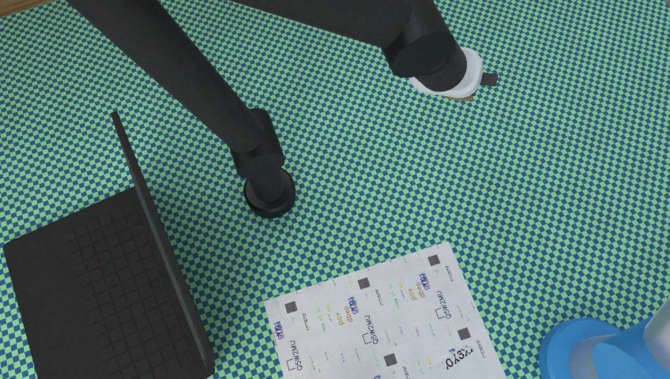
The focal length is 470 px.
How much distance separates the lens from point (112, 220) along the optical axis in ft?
2.361

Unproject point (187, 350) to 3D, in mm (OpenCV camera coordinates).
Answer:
(-206, 226, 651)

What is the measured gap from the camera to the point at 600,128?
0.799m

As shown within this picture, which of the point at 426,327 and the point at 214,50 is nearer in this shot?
the point at 426,327

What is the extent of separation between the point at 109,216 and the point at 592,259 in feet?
2.458

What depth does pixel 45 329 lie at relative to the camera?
0.660 m

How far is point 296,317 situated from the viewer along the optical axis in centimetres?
68.0

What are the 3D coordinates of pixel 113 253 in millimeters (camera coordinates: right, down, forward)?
(-334, 96, 700)

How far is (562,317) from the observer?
683mm

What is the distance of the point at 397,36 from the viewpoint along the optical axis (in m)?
0.400

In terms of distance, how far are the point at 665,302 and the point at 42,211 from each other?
834 mm

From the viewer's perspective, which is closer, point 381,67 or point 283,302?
point 283,302

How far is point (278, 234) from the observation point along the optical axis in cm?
72.6

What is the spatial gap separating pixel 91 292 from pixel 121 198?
148mm

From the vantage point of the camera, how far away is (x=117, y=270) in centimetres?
69.1

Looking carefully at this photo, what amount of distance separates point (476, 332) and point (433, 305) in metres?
0.071

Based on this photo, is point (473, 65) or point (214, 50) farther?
point (214, 50)
